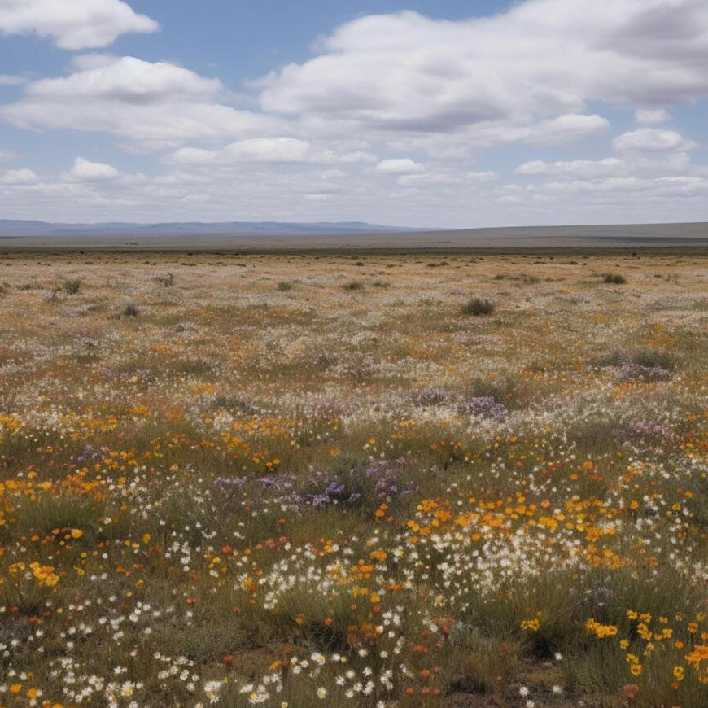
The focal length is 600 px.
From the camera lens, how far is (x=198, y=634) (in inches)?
200

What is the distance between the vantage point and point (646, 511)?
7.46m

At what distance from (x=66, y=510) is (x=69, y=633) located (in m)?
2.37

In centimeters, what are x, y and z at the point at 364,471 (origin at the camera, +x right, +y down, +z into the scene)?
(14, 162, 834)

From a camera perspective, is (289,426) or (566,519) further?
(289,426)

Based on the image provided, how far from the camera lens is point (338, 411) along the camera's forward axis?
1208 cm

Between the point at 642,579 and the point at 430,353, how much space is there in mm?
13960

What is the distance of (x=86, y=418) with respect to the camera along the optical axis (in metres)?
11.2

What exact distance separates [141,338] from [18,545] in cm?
1591

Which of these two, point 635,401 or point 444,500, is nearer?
point 444,500

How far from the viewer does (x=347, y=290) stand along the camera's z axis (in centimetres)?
4189

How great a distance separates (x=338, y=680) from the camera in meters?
4.31

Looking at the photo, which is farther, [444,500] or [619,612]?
[444,500]

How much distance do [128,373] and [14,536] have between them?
9.77 meters

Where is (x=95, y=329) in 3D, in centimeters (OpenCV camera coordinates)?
(-998, -96, 2320)

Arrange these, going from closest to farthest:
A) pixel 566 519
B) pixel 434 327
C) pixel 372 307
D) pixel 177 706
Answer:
pixel 177 706, pixel 566 519, pixel 434 327, pixel 372 307

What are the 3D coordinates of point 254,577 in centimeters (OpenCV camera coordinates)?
(-99, 222, 605)

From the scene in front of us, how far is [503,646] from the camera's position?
16.0 feet

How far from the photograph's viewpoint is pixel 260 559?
6.44m

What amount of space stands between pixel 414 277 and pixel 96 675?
172ft

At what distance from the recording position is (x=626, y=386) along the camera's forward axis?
13746 millimetres

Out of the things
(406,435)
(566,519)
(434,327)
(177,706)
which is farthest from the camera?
(434,327)

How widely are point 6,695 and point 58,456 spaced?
5.68 metres
